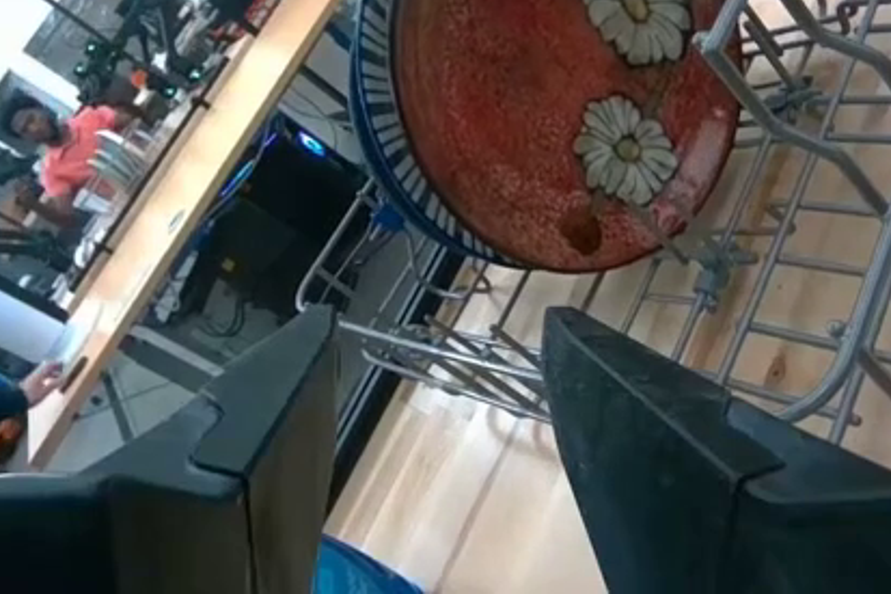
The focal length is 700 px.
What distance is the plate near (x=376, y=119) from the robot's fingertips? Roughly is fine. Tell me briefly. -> I'd put it at 23 cm.
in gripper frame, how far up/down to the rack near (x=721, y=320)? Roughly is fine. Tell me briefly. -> Move the gripper 11 cm down.
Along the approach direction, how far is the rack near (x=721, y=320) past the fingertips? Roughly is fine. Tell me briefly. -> 21 cm ahead.
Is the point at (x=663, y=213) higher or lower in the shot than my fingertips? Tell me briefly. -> In the shot, the point at (x=663, y=213) appears higher than the fingertips.
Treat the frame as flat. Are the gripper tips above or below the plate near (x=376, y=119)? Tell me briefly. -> In the frame, the gripper tips are below the plate near (x=376, y=119).
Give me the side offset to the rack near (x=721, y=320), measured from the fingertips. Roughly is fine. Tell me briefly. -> Best guess: 16 cm right.
